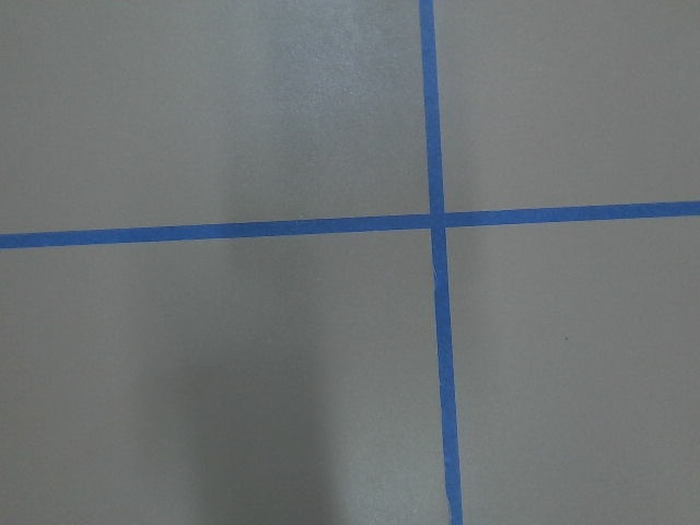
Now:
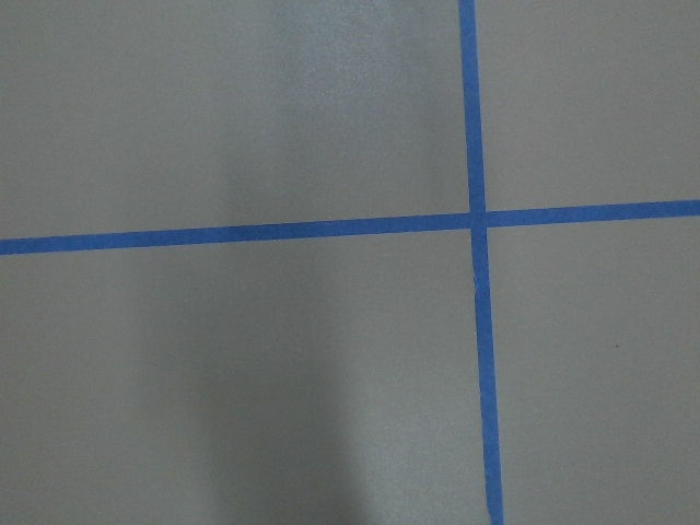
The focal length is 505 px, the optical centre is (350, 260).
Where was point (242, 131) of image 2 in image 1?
[222, 137]
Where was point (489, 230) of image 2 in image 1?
[447, 230]
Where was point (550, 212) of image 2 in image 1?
[504, 214]
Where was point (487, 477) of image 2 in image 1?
[446, 464]
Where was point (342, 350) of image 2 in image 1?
[311, 341]
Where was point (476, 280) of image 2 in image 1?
[436, 276]
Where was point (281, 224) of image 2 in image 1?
[256, 222]
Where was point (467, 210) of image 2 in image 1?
[428, 211]
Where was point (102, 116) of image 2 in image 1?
[93, 121]
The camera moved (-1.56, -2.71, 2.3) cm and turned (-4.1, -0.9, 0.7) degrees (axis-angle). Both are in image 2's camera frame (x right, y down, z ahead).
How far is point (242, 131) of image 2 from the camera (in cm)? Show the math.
Match in image 1: (222, 137)
Lens distortion: small
Corrected for the turn = (222, 137) rotated by (4.1, 0.9, -0.7) degrees = (226, 100)
Parallax in y = 100 - 131 = -31 px
Pixels from centre = 100 - 260 = -160 px
Depth = (focal length × move down - pixels from centre × move ahead) / parallax = (505 × (-2.71) - (-160) × 2.3) / (-31) = (-1368.55 - (-368)) / (-31) = -1000.55 / (-31) = 32.3 cm
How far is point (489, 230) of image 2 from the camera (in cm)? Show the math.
Match in image 1: (447, 230)
Lens distortion: small
Corrected for the turn = (447, 230) rotated by (4.1, 0.9, -0.7) degrees = (455, 192)
Parallax in y = 192 - 230 = -38 px
Pixels from centre = 192 - 260 = -68 px
Depth = (focal length × move down - pixels from centre × move ahead) / parallax = (505 × (-2.71) - (-68) × 2.3) / (-38) = (-1368.55 - (-156.4)) / (-38) = -1212.15 / (-38) = 31.9 cm
